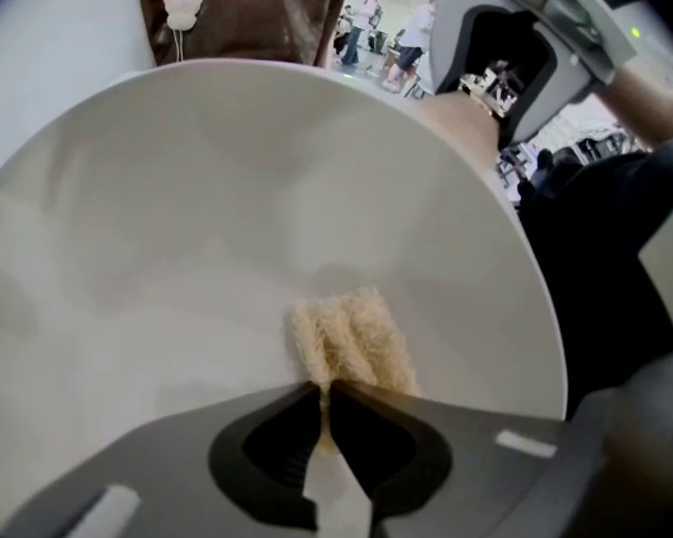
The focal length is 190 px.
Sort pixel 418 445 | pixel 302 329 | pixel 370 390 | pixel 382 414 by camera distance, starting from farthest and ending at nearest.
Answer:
1. pixel 302 329
2. pixel 370 390
3. pixel 382 414
4. pixel 418 445

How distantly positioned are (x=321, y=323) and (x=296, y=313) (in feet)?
0.05

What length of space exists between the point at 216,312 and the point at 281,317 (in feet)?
0.13

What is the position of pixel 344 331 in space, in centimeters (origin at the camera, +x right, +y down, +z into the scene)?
(0.5, 3.8, 11.4)

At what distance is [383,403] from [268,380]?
68mm

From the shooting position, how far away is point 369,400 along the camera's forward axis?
0.246ft

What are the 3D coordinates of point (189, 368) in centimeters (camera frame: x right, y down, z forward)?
(-8.5, 5.7, 8.4)

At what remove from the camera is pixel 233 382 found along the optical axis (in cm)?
9.1

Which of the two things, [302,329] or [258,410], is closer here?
[258,410]

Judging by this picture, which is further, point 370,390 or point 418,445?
point 370,390

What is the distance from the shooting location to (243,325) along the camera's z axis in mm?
103

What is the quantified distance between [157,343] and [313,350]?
9.6cm

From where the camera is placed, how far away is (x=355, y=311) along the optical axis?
12.0 centimetres

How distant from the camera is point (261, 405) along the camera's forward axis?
69 mm

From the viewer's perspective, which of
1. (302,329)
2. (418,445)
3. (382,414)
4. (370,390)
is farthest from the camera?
(302,329)

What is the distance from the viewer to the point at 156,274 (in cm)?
8.7

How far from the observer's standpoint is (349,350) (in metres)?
0.11

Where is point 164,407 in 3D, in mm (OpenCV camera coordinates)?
(-99, 78, 69)

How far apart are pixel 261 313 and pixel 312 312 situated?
31 mm

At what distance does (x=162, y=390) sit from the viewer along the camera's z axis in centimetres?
7.3

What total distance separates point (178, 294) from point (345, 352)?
4.23 inches

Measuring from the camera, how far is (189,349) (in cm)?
8.8
